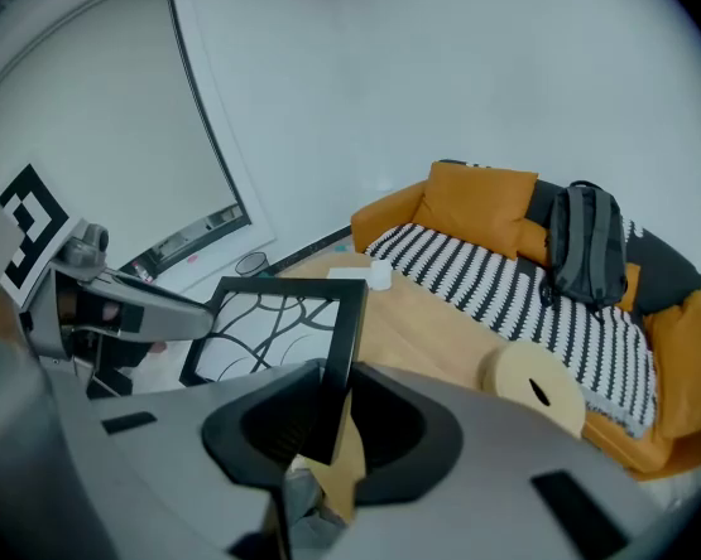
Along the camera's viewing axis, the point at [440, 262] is 28.3 in out.
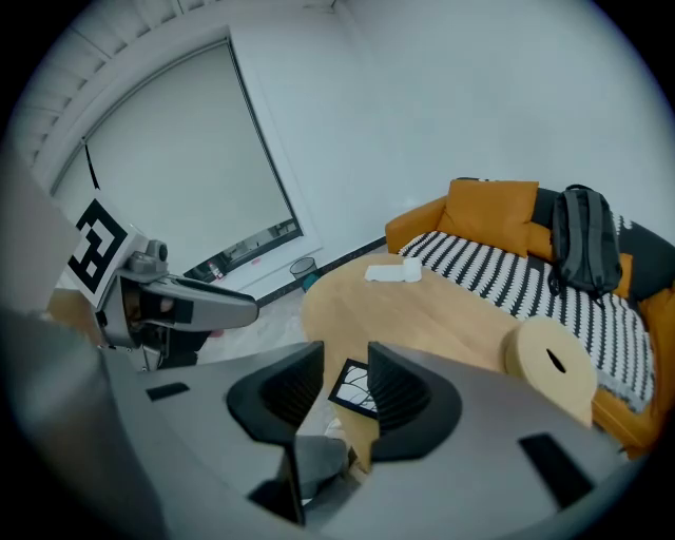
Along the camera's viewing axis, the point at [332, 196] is 50.9 in out.
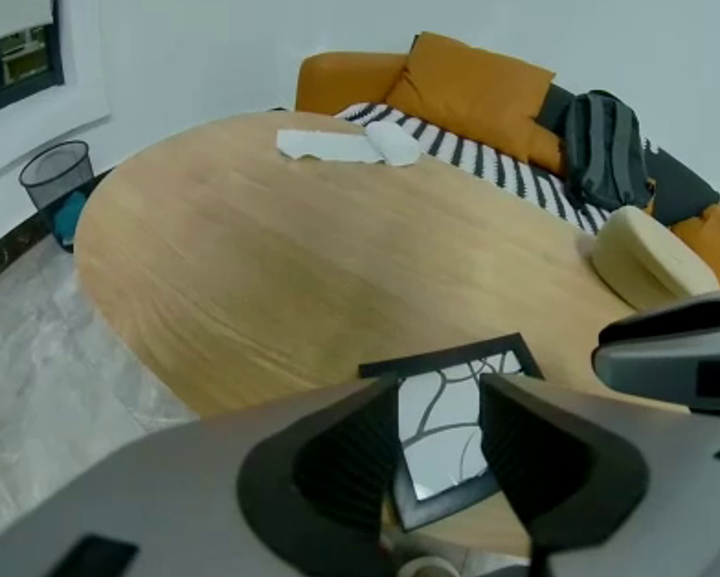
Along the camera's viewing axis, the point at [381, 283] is 10.2 in out.
